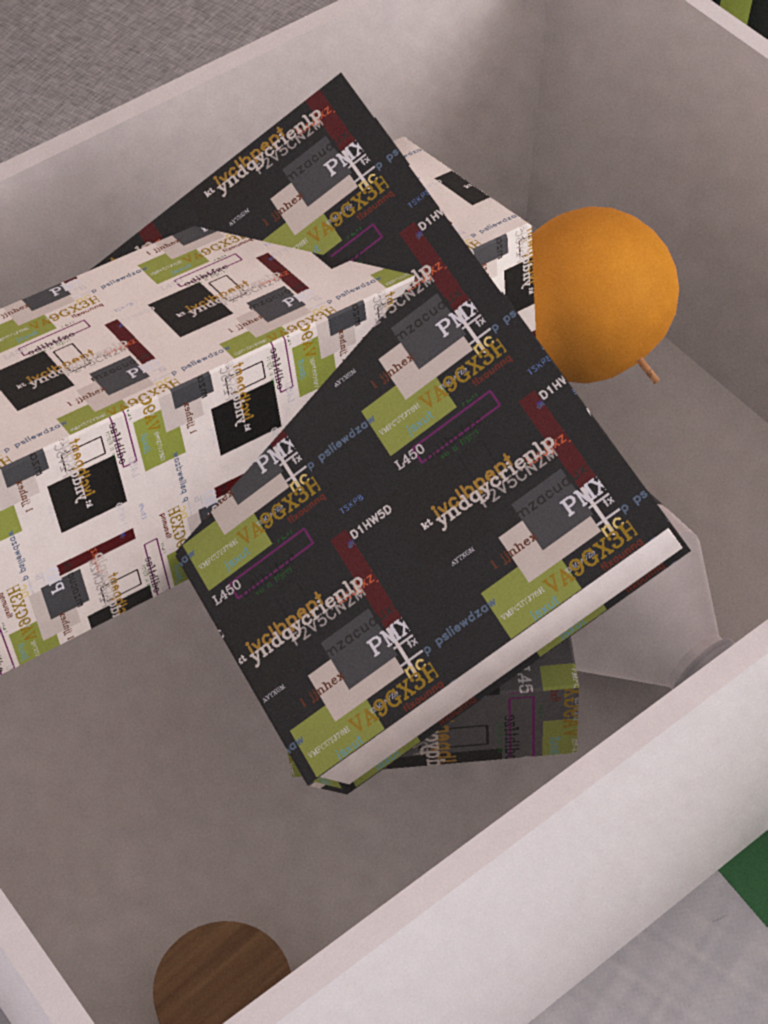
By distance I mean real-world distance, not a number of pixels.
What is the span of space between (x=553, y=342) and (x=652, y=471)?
6.14 inches

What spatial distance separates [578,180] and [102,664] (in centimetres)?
30.0

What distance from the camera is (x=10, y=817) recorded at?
2.014 feet

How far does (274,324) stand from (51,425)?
73 mm

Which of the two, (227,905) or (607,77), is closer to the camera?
(227,905)

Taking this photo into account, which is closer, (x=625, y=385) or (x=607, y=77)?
(x=607, y=77)

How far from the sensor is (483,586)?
1.572 feet

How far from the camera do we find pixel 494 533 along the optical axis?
0.482 metres

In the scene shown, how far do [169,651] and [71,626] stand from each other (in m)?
0.149

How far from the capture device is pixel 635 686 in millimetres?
648

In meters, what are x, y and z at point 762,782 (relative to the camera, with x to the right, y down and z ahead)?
(0.126, 0.090, 0.561)

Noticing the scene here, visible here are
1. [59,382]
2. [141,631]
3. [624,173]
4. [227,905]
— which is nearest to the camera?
[59,382]

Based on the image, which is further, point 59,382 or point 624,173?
point 624,173

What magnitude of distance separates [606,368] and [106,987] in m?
0.273

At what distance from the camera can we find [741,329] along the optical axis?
27.84 inches

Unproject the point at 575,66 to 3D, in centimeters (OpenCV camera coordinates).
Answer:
(8.1, -18.7, 70.7)

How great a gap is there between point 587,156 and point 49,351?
12.53 inches

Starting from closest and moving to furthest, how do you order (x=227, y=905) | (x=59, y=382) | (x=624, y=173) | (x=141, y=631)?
1. (x=59, y=382)
2. (x=227, y=905)
3. (x=141, y=631)
4. (x=624, y=173)

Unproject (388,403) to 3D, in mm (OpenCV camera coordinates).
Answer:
(1, -32, 503)

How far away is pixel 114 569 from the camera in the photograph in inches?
19.92

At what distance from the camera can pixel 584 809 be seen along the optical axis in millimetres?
448

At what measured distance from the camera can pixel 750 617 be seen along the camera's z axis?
26.26 inches

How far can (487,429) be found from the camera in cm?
49.0
